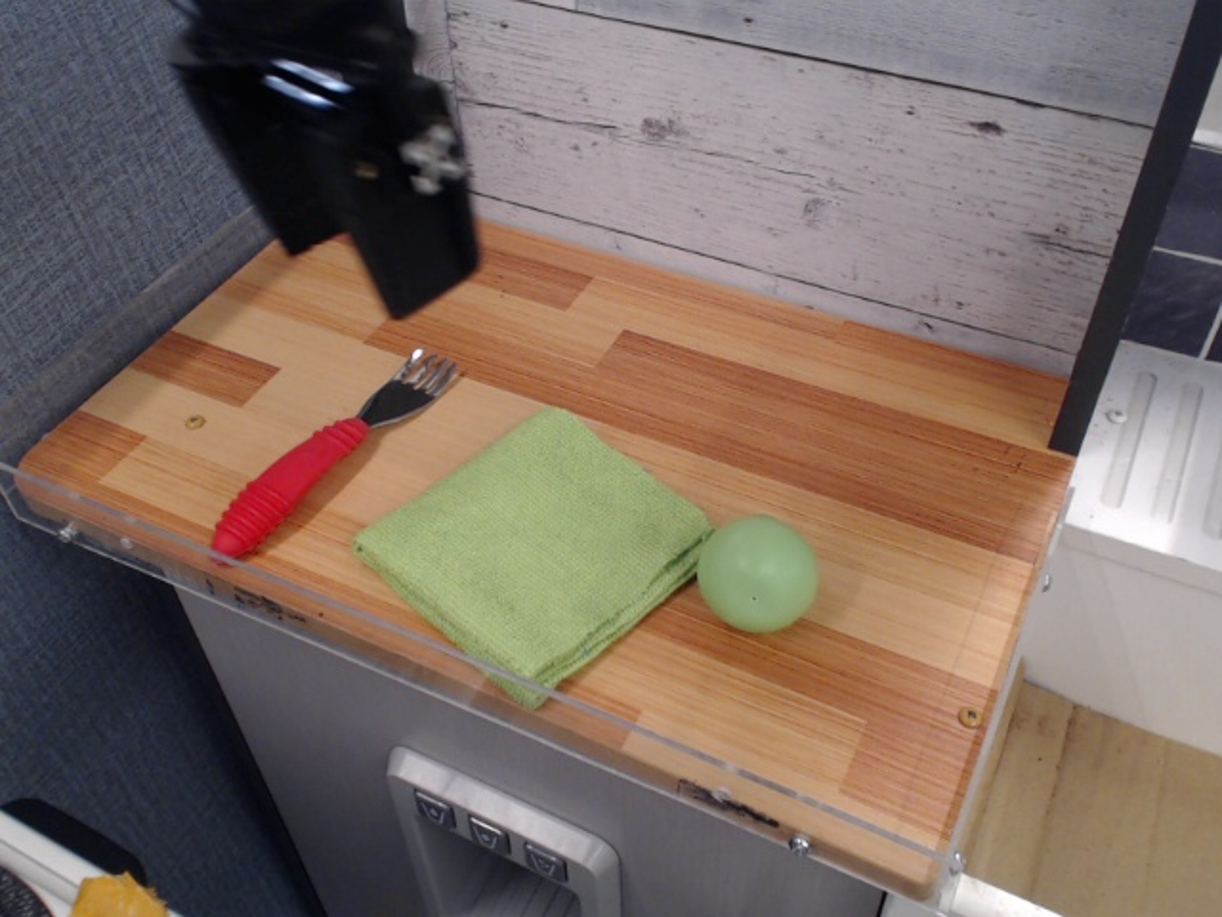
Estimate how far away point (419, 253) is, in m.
0.264
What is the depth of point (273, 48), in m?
0.235
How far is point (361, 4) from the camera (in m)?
0.241
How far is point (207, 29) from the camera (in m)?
0.255
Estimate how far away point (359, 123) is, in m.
0.233
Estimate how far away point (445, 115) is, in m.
0.244
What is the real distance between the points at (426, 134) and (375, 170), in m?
0.015
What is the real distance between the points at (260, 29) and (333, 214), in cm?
7.6
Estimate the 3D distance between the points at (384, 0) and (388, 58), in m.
0.029
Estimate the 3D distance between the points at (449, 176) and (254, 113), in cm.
6.6
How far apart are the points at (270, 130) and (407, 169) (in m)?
0.074
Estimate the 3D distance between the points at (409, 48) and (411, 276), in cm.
5.9
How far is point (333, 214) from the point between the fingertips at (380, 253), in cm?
2.6
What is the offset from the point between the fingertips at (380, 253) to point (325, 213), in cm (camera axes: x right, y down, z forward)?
-1.7, -1.3, 1.4
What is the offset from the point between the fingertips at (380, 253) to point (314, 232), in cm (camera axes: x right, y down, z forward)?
-2.0, -0.8, 1.4
